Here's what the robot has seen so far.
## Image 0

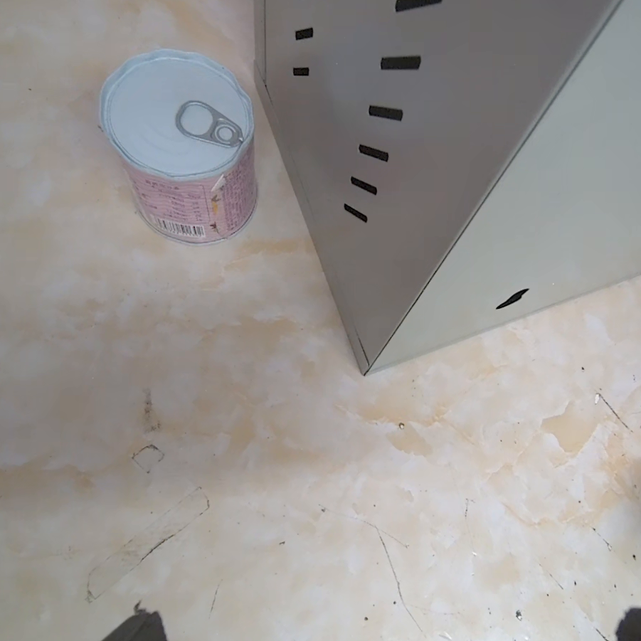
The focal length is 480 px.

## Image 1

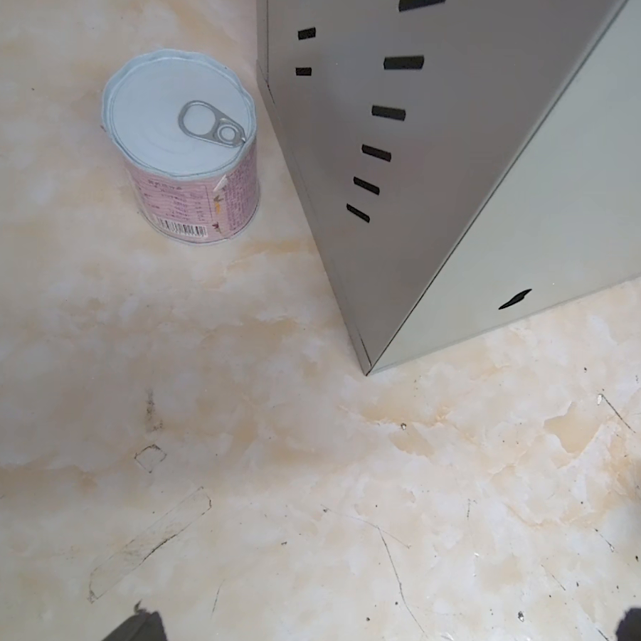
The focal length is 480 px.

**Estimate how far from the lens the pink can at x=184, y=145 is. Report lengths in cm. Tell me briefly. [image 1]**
Estimated at 24.3 centimeters.

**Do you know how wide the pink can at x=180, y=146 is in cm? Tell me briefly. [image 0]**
6.9 centimeters

